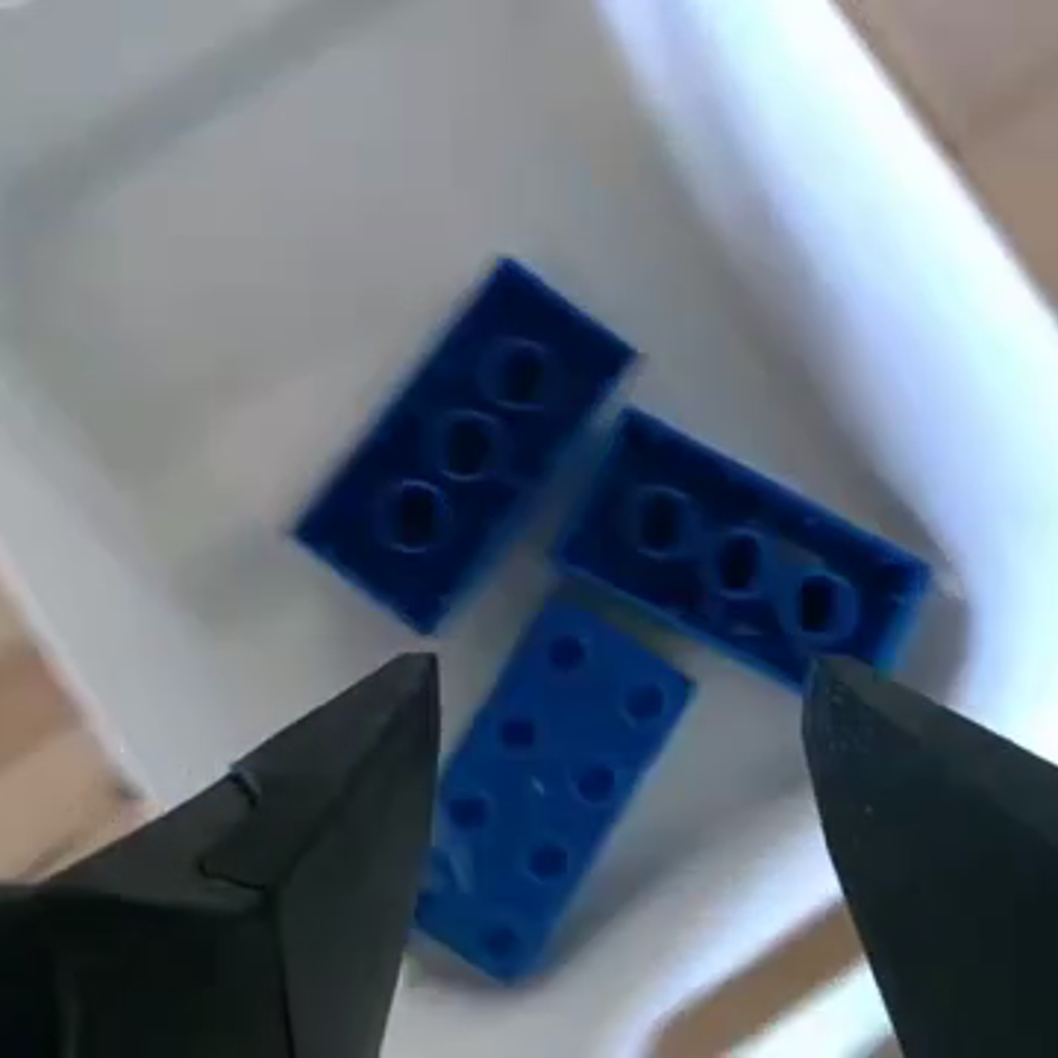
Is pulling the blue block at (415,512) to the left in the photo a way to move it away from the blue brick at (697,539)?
yes
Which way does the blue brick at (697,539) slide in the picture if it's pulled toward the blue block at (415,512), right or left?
left
